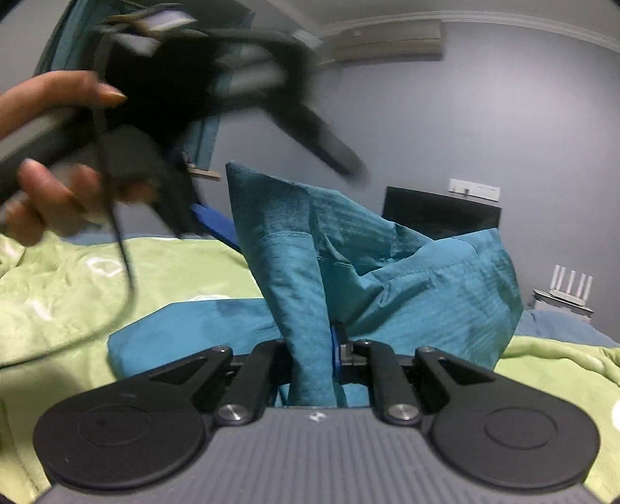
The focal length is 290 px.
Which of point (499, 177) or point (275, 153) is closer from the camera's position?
point (499, 177)

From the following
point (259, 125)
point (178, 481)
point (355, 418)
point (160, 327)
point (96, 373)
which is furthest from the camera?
point (259, 125)

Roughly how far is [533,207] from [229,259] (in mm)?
1760

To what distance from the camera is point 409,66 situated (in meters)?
1.847

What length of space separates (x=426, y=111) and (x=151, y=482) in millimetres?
2306

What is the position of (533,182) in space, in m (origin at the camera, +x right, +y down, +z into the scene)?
(1.401, -0.509, 1.381)

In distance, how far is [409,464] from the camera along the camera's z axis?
4.1 centimetres

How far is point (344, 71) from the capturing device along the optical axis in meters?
2.235

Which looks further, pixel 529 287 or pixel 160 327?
pixel 529 287

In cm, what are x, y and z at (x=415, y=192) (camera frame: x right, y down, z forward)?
(66.9, -46.2, 178.3)

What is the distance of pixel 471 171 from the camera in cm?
166.1

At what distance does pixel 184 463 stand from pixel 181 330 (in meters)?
0.411

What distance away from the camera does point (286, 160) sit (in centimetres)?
251.4

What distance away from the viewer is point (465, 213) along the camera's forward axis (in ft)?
5.217

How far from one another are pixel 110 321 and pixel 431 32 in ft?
8.470

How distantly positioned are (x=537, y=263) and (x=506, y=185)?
0.535 meters

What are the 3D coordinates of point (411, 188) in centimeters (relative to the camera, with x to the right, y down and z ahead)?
(70.2, -53.5, 193.8)

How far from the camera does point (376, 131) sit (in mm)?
2089

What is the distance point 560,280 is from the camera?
4.189 feet

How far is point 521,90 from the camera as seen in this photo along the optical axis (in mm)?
1325

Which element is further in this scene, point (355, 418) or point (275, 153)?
point (275, 153)

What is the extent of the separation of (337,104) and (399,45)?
806mm

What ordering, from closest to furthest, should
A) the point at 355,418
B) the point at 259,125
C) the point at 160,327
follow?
the point at 355,418, the point at 160,327, the point at 259,125
